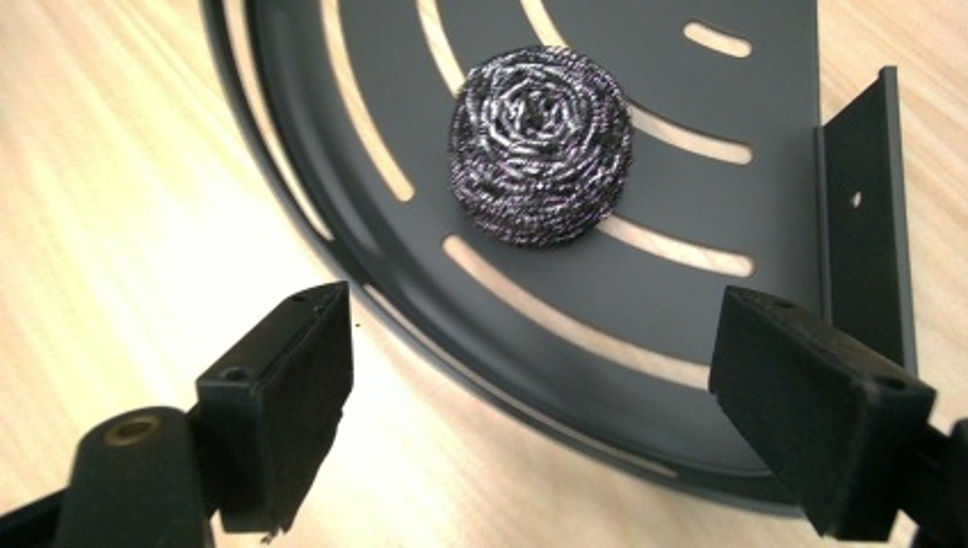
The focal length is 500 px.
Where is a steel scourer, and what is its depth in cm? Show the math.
Pixel: (542, 142)
Opposite edges: (541, 46), (541, 245)
Size in pixels = 245 - 46 = 199 px
Actual size ~ 6.0 cm
Distance from the camera = focal length * actual size / size in pixels = 500 * 6.0 / 199 = 15.1 cm
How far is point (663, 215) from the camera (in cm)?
17.4
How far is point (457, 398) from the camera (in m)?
0.177
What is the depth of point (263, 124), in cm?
20.1
